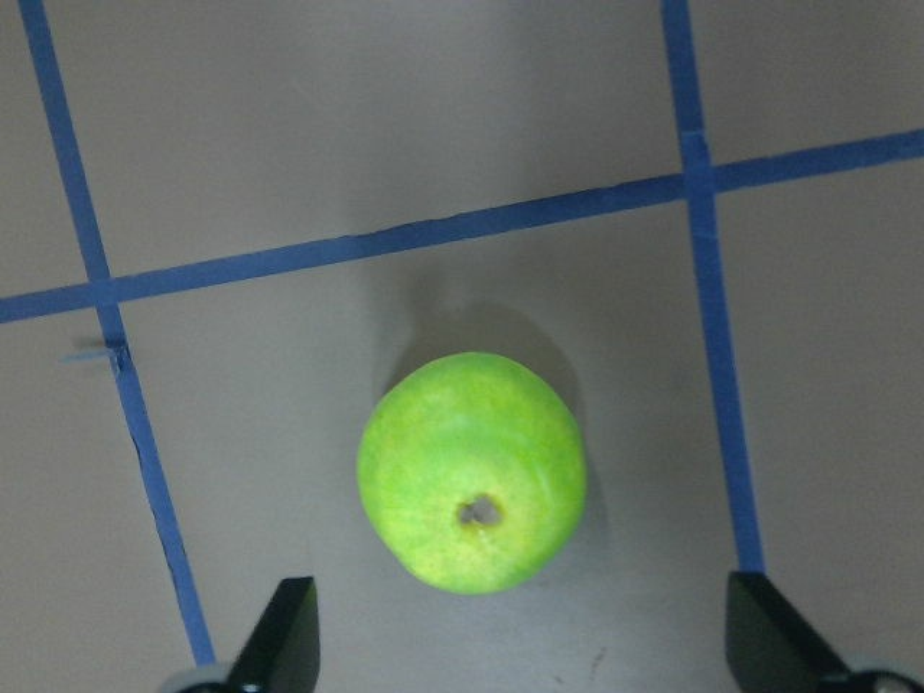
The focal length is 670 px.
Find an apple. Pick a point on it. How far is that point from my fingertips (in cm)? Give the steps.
Where the fingertips would meet: at (517, 589), depth: about 16.0 cm
Apple: at (472, 472), depth: about 20.5 cm
Forward = object depth - fingertip depth = 20.5 - 16.0 = 4.5 cm
Right of the fingertips: about -1.0 cm
Down from the fingertips: about -2.0 cm
Total distance = sqrt(forward^2 + right^2 + down^2) = sqrt(4.5^2 + (-1.0)^2 + (-2.0)^2) = 5.0 cm
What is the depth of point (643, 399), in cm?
25.8
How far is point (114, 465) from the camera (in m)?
0.280
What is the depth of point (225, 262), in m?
0.261
